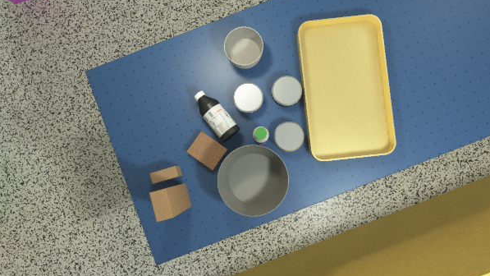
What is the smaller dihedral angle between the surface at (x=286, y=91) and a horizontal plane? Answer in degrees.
0 degrees
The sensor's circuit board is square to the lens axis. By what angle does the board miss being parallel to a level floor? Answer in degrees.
5 degrees
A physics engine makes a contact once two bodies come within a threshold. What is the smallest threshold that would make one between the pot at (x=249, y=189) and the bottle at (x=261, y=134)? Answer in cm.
1.0 centimeters
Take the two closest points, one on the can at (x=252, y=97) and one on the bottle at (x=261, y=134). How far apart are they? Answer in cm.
5.0 centimeters
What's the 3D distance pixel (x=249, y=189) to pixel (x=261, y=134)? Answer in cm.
19.1 centimeters
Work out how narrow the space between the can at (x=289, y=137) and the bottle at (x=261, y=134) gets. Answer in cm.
1.4 centimeters
